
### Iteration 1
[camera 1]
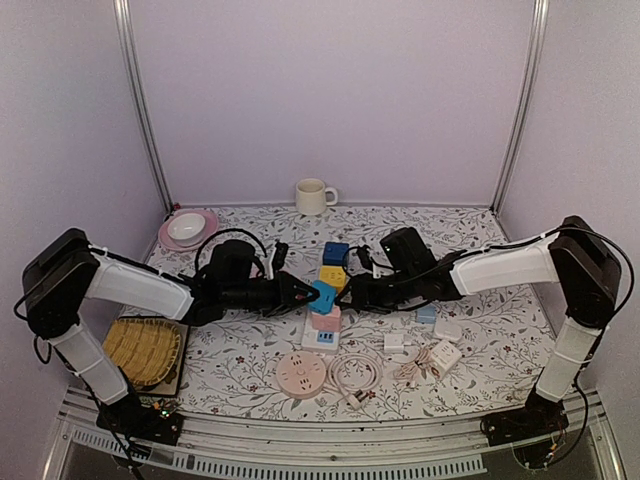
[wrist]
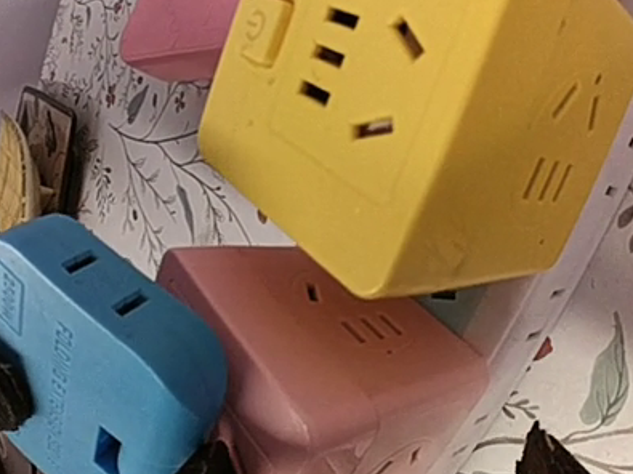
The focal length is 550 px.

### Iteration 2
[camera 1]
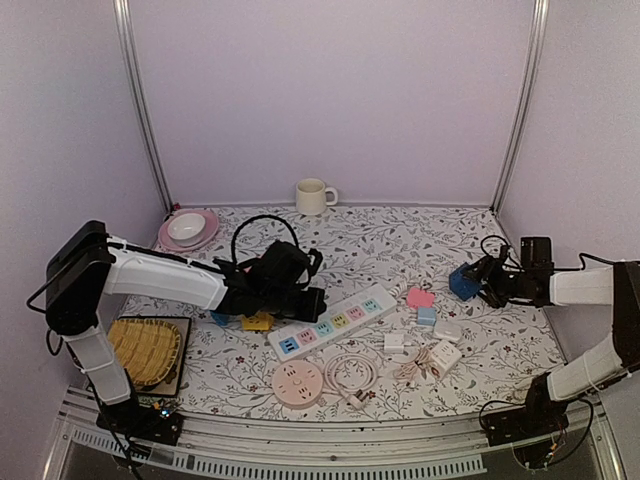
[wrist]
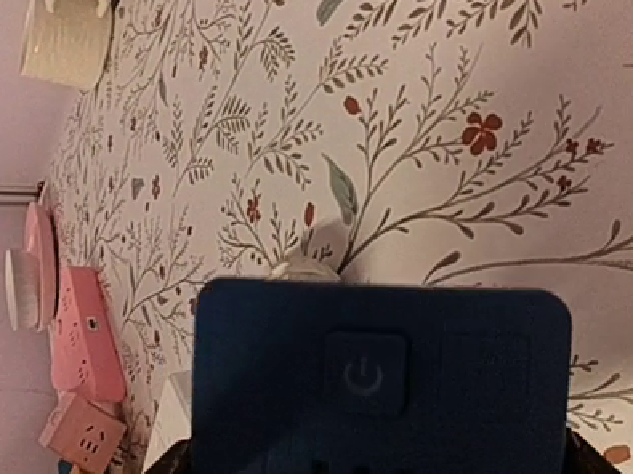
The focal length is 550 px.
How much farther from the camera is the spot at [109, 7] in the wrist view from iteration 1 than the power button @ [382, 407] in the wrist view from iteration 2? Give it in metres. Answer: 0.314 metres.
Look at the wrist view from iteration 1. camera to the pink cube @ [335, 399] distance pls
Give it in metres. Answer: ~0.096 metres.
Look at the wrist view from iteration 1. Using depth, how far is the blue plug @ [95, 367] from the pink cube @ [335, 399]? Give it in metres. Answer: ~0.043 metres.
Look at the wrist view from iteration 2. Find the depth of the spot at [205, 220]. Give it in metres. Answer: ~0.313 metres.
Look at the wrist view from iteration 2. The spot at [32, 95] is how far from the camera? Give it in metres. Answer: ~0.667 metres.
